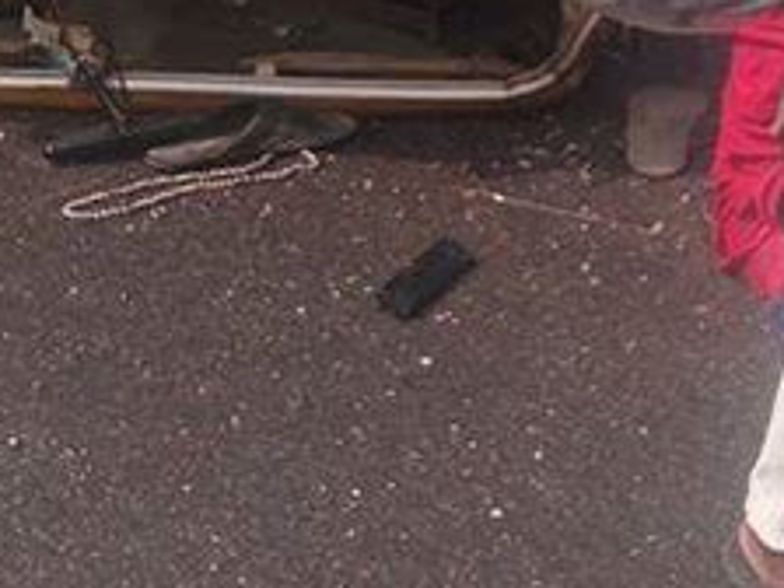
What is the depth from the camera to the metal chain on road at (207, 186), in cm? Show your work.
Edge pixels: (60, 214), (323, 153)
True size parallel to the image plane ≈ 41.2 cm
Size in the image = sqrt((323 - 60)^2 + (214 - 153)^2) = 270 px
Focal length ≈ 2420 px
Distance = focal length * true size / size in the image = 2420 * 41.2 / 270 = 369.3 cm
